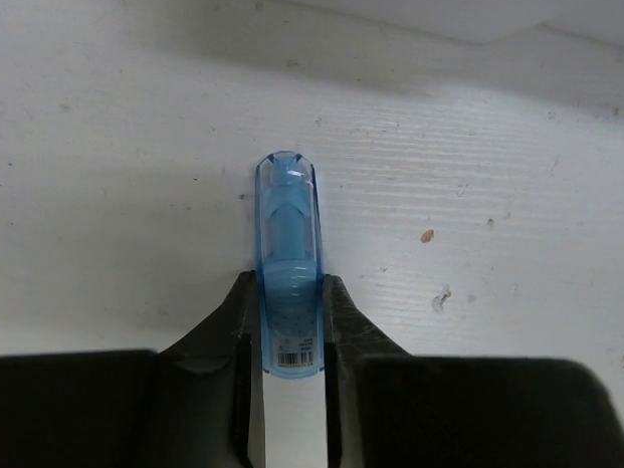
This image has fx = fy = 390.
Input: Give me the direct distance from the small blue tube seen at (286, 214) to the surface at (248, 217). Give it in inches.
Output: 0.7 in
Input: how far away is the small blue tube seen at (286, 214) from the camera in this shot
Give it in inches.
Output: 5.2 in
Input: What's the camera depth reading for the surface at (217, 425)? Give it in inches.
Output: 2.8 in
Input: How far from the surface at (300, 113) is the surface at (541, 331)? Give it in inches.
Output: 5.1 in
